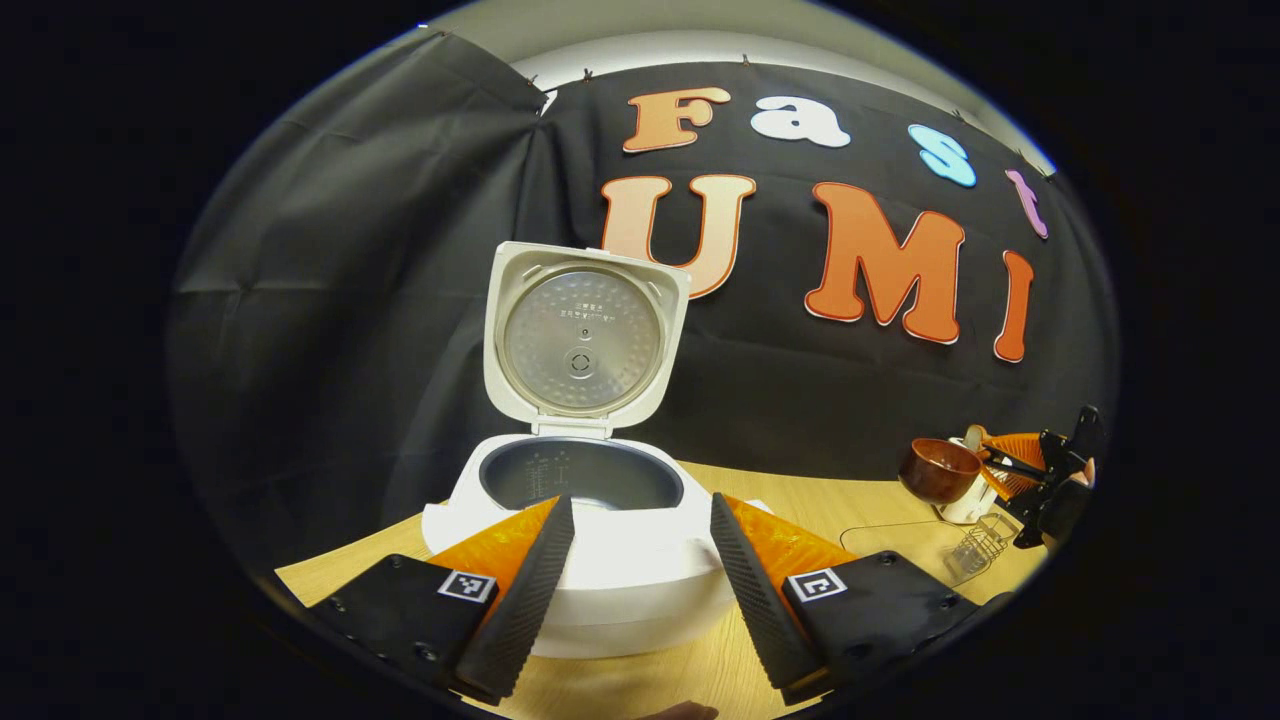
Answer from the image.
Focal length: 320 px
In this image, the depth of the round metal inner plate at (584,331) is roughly 37.5 centimeters.
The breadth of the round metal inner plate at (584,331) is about 19.3 centimeters.
